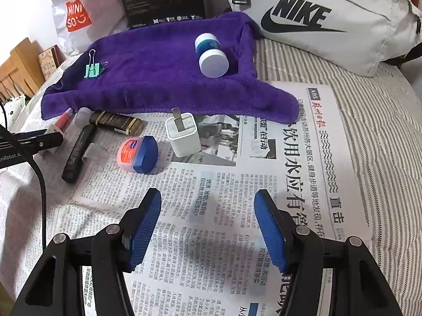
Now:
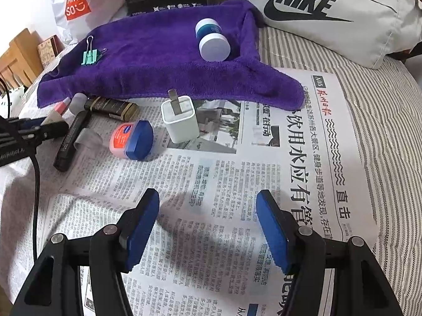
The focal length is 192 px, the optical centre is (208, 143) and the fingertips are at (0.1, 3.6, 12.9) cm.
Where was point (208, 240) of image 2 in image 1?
[211, 246]
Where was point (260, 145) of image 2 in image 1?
[258, 158]
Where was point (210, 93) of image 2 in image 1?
[210, 108]
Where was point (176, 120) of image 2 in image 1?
[180, 137]
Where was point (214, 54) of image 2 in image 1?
[213, 71]
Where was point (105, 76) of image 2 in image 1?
[109, 92]
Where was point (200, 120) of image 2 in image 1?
[202, 135]
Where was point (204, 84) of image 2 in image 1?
[205, 99]
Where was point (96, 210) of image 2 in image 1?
[106, 220]
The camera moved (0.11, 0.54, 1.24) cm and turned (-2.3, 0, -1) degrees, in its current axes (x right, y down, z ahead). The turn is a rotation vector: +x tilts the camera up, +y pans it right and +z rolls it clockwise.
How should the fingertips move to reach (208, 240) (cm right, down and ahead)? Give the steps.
Match in image 1: (211, 246)
Lens distortion: too large to triangulate
Estimated depth ≈ 11.4 cm
Right of the camera ≈ 0.0 cm
Down from the camera ≈ 6.3 cm
From the fingertips = (right, down, depth) - fingertips = (0.0, 6.3, 11.4) - (0.1, 3.6, 12.9) = (-0.1, 2.7, -1.5) cm
Would the fingertips close on that exact spot? no
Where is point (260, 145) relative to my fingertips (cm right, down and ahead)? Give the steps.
Match in image 1: (258, 158)
Lens distortion: small
Without the rotation = (258, 158) rotated by (2.3, 0, 1) degrees = (258, 151)
Parallax in y = 151 - 145 = 6 px, too small to triangulate
Estimated depth ≈ 15.4 cm
Right of the camera = (x - centre x) × depth / focal length = (260 - 208) × 15.4 / 192 = 4.2 cm
Down from the camera = (y - centre y) × depth / focal length = (145 - 143) × 15.4 / 192 = 0.2 cm
From the fingertips = (right, down, depth) - fingertips = (4.2, 0.2, 15.4) - (0.1, 3.6, 12.9) = (4.1, -3.4, 2.5) cm
Would the fingertips close on that exact spot? no
